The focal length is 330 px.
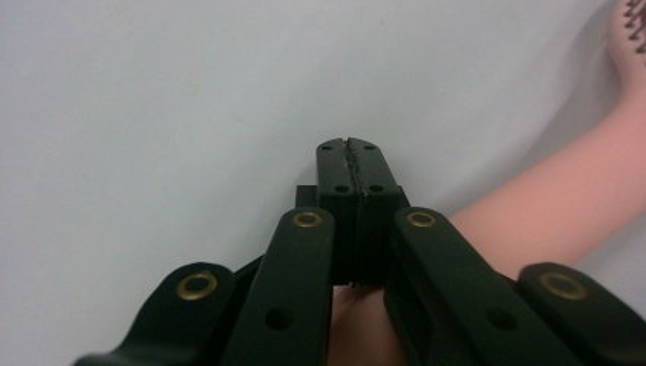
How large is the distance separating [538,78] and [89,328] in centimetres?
17.6

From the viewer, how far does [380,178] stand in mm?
85

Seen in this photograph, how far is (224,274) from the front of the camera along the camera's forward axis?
0.063 metres

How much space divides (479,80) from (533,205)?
0.154 ft

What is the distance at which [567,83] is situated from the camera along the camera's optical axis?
0.102 meters

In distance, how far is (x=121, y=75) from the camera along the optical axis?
5.74 inches

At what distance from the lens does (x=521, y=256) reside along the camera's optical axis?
82 mm

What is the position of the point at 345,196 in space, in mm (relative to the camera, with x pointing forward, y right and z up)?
(81, 5, -3)

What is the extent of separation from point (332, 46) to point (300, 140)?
38mm

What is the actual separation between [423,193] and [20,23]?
0.709 feet

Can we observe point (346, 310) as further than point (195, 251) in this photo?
No

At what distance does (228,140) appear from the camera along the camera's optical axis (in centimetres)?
12.5

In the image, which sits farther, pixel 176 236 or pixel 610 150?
pixel 176 236

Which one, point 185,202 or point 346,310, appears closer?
point 346,310

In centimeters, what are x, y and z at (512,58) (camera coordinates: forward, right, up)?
(10.8, 6.2, 4.1)

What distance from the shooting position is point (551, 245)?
0.268 ft

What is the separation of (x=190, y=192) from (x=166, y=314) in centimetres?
7.6

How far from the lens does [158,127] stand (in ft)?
0.441

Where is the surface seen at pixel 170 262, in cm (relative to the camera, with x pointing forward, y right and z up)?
(11.9, -5.4, -2.8)

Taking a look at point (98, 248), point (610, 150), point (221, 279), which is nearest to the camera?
point (221, 279)

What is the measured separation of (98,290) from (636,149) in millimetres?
172

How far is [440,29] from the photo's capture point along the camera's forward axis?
4.58 inches

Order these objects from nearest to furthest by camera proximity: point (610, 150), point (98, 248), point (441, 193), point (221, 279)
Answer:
point (221, 279)
point (610, 150)
point (441, 193)
point (98, 248)
